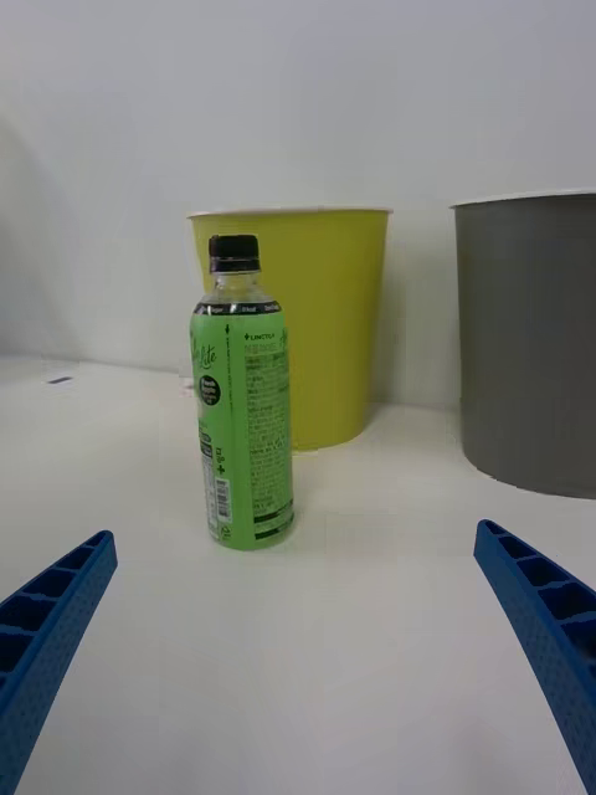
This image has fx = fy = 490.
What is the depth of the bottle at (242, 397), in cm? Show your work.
Real size ≈ 20.4 cm
Edge pixels: (231, 236), (254, 548)
Size in pixels = √((254 − 231)² + (548 − 236)²) = 313 px
Distance = focal length × real size ÷ size in pixels = 490 × 20.4 ÷ 313 = 31.9 cm
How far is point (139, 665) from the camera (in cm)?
24.8
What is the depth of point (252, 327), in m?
0.288
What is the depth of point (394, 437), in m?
0.518
